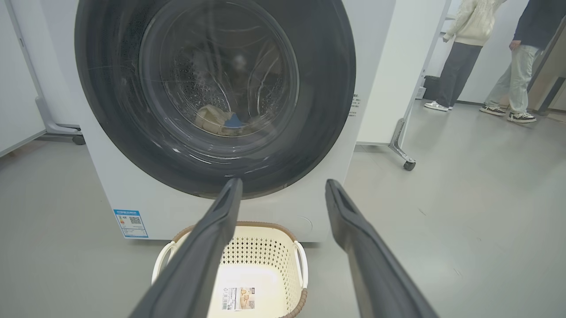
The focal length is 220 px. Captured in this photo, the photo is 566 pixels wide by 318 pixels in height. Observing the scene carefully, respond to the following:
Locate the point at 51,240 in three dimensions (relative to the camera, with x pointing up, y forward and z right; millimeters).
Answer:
(-251, 581, -669)

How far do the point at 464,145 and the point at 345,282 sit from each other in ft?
5.038

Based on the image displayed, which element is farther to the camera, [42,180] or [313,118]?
[42,180]

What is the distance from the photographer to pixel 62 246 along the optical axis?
57.2 cm

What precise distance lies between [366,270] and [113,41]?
0.462 m

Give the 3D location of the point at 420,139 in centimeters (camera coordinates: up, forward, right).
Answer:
(10.6, 154.4, 99.8)

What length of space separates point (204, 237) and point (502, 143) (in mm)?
2415

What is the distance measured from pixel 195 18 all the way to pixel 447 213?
1.078 m

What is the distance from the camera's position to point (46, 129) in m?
1.096

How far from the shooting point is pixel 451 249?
0.702 metres

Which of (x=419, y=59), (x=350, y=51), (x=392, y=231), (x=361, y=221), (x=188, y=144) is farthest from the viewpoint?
(x=419, y=59)

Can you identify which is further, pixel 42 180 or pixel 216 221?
pixel 42 180

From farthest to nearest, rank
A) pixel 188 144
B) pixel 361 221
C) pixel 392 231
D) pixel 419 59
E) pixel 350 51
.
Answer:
pixel 419 59 > pixel 392 231 > pixel 188 144 > pixel 350 51 > pixel 361 221

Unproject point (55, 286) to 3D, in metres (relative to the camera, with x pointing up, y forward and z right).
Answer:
(-0.322, 0.483, -0.551)

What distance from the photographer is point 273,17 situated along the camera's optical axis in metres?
0.356

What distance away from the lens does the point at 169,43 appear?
39.0 centimetres

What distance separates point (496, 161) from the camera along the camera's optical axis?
4.418ft

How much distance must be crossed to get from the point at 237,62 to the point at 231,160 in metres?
0.206

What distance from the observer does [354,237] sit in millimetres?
73

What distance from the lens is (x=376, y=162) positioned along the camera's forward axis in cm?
117.7

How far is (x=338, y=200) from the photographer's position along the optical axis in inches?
3.45

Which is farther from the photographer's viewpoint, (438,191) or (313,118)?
(438,191)

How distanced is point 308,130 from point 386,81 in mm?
874
